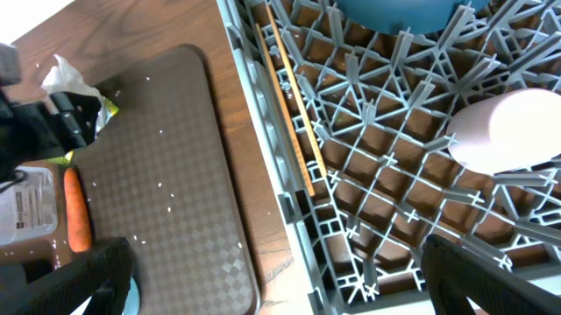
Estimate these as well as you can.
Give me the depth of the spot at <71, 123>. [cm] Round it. 33 cm
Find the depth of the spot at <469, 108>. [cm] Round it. 27 cm
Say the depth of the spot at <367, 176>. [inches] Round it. 14 in
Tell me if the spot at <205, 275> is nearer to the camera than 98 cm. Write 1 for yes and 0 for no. 1
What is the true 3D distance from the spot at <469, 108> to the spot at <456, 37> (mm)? 77 mm
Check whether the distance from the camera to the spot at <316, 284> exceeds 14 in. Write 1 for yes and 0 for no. 0
